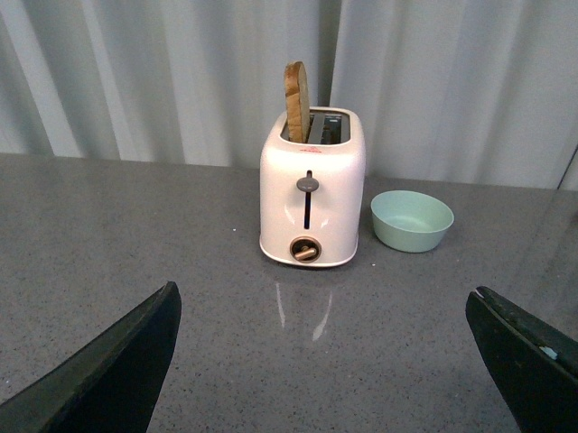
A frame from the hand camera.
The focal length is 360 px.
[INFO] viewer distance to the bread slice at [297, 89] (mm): 431
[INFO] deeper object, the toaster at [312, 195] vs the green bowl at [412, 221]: green bowl
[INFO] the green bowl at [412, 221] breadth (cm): 11.4
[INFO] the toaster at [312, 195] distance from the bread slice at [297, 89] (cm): 13.2
